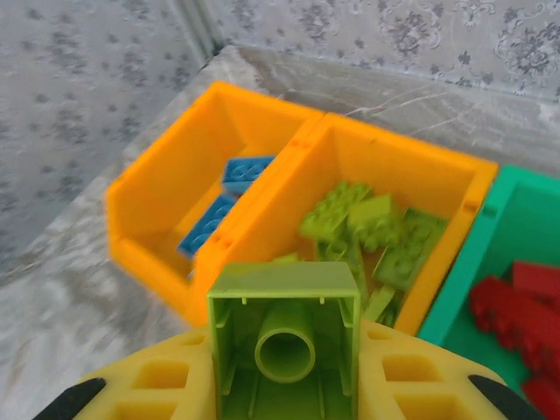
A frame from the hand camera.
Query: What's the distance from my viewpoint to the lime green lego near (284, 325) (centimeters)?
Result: About 7.2 centimeters
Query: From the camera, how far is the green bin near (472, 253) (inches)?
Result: About 6.8 inches
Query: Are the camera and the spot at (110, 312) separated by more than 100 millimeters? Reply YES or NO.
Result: YES
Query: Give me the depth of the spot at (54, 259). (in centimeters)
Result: About 35.5 centimeters
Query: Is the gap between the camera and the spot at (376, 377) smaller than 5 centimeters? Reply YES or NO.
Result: NO
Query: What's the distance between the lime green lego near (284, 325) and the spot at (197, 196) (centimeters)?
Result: About 28.2 centimeters
